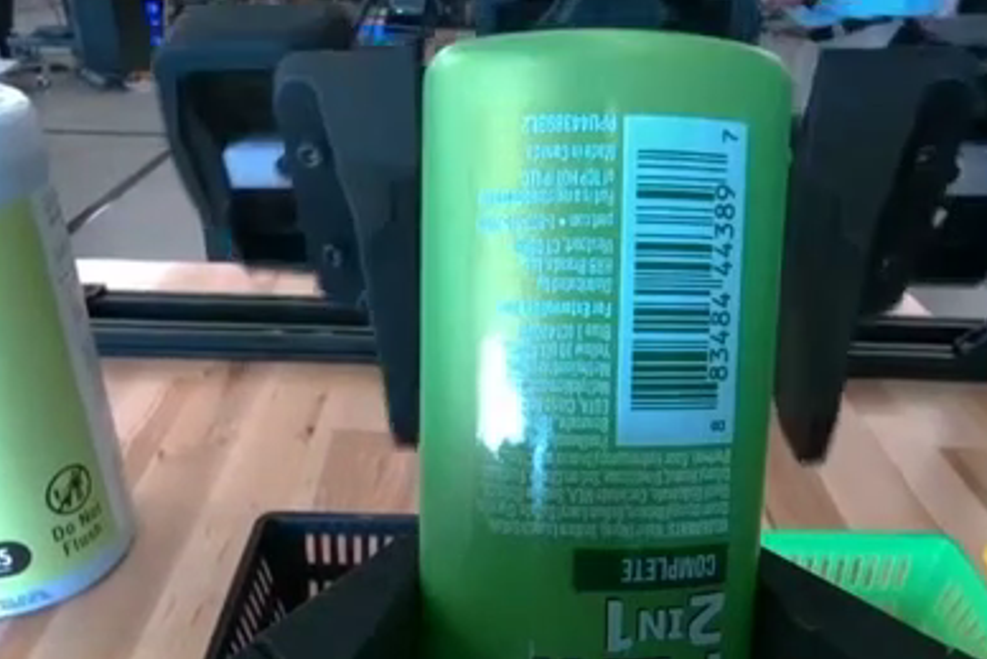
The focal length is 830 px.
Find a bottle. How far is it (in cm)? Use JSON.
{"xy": [606, 133], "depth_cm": 7.4}
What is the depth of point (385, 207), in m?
0.15
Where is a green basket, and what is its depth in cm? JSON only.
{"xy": [906, 571], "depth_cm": 36.1}
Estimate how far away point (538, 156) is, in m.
0.07
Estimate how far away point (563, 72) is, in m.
0.07
